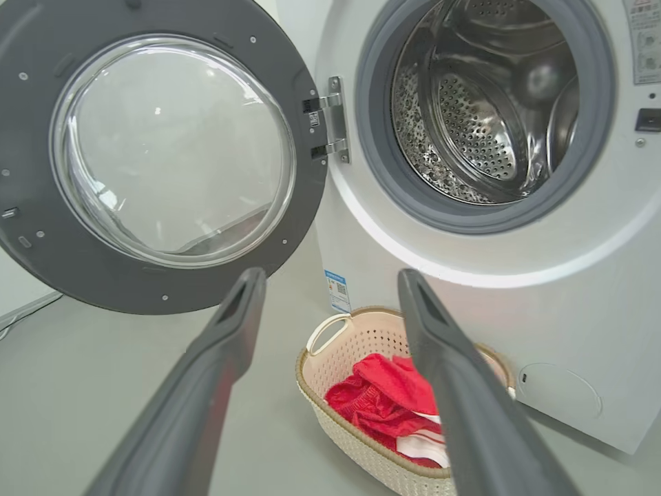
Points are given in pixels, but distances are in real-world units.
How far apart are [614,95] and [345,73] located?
334mm

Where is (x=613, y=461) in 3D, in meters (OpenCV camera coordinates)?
(0.393, 0.294, 0.436)

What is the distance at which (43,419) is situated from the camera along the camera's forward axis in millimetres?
643

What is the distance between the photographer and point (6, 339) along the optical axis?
945 millimetres

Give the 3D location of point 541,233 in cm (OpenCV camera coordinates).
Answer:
(25.8, -1.8, 41.9)

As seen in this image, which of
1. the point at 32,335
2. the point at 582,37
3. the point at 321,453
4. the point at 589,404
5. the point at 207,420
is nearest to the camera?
the point at 207,420

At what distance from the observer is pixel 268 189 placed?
498 mm

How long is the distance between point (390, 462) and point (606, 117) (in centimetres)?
44.6

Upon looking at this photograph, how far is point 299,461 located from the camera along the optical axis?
0.52 m

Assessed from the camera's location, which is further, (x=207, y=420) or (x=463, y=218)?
(x=463, y=218)

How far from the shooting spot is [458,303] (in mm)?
519

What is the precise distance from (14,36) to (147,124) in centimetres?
14.2

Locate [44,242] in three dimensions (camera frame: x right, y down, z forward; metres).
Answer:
(-0.336, -0.008, 0.373)

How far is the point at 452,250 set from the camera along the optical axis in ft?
1.68

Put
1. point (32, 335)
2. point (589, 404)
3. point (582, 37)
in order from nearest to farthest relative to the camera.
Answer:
point (582, 37)
point (589, 404)
point (32, 335)

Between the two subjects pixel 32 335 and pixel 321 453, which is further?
pixel 32 335

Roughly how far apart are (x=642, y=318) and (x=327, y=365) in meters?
0.42

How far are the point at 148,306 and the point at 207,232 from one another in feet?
0.45

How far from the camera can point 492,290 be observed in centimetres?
47.1

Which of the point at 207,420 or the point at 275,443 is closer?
the point at 207,420

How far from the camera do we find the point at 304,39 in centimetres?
51.8

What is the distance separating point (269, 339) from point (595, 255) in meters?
0.65

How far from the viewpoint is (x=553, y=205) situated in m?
0.40
